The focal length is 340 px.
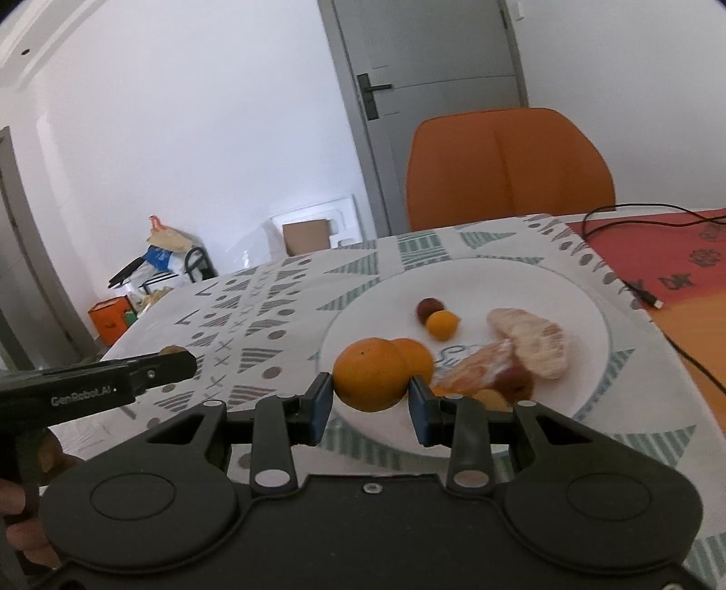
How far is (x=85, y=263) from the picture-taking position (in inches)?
74.02

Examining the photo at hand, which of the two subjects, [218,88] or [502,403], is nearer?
[502,403]

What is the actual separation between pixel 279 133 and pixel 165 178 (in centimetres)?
75.0

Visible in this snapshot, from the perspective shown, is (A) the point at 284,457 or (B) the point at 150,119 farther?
(B) the point at 150,119

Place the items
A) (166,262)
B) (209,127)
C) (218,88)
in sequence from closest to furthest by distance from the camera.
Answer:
(218,88), (209,127), (166,262)

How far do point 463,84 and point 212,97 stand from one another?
49.55 inches

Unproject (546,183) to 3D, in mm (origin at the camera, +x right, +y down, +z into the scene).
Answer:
(383, -258, 648)

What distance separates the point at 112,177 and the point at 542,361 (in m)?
2.38

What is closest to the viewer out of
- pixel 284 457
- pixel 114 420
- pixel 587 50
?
pixel 284 457

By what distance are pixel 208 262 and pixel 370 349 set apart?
1.98 meters

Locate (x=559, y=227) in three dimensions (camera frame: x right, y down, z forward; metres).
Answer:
(0.240, -0.093, 0.383)

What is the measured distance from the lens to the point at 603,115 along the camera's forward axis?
0.80 metres

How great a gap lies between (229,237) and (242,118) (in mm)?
668

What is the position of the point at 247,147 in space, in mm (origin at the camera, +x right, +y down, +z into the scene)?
(-643, -783, 1531)

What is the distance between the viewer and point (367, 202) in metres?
1.67

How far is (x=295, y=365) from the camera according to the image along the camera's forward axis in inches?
11.57

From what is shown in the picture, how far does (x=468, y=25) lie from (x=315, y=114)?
883 mm

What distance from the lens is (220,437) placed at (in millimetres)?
75

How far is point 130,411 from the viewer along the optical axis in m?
0.28

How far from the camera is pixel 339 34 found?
121.8 centimetres

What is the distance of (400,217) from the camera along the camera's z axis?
168.6cm

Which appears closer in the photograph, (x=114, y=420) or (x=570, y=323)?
(x=570, y=323)

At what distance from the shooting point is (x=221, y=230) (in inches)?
69.43
